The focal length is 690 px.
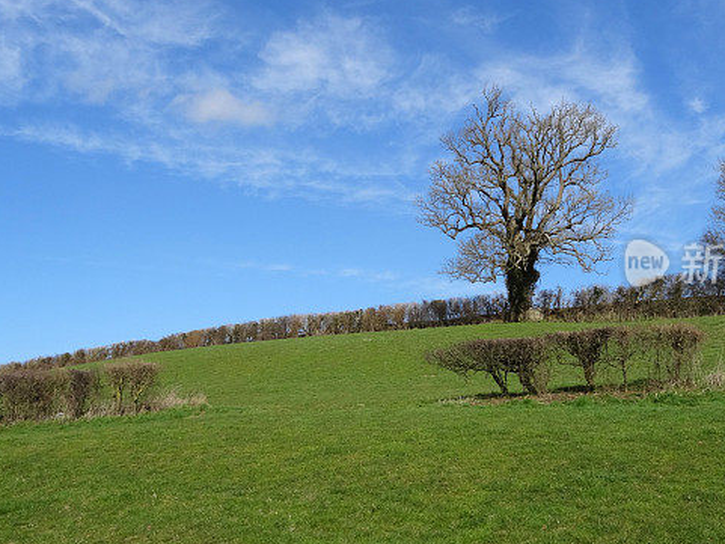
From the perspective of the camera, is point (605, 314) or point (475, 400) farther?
point (605, 314)

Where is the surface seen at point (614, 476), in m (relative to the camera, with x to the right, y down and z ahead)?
(4.16, 3.40, 11.44)

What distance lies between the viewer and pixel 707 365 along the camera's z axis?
2354cm

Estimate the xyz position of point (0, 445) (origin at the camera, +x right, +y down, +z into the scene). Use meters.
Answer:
(-10.19, 4.89, 19.26)

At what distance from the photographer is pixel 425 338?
39815mm

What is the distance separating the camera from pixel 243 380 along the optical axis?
33.2 metres

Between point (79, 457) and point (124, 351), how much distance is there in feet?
135

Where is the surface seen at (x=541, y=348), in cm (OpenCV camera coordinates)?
(525, 227, 2020)

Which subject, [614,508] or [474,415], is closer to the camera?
[614,508]

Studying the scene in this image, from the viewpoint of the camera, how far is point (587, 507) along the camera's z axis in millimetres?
10468

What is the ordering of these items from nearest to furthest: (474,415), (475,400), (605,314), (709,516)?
(709,516)
(474,415)
(475,400)
(605,314)

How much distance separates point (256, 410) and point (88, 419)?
233 inches

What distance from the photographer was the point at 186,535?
11.4 meters

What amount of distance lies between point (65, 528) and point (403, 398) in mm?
12793

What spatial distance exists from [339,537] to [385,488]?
1.91 metres

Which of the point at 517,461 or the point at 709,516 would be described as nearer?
the point at 709,516

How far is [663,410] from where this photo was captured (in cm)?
1601

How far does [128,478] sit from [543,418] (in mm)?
9414

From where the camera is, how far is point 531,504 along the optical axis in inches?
426

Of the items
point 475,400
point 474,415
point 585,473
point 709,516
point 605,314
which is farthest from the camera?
point 605,314

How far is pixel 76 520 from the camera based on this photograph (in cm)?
1275

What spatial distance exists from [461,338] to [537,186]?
16.7 meters

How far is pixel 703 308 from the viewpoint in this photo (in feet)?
140
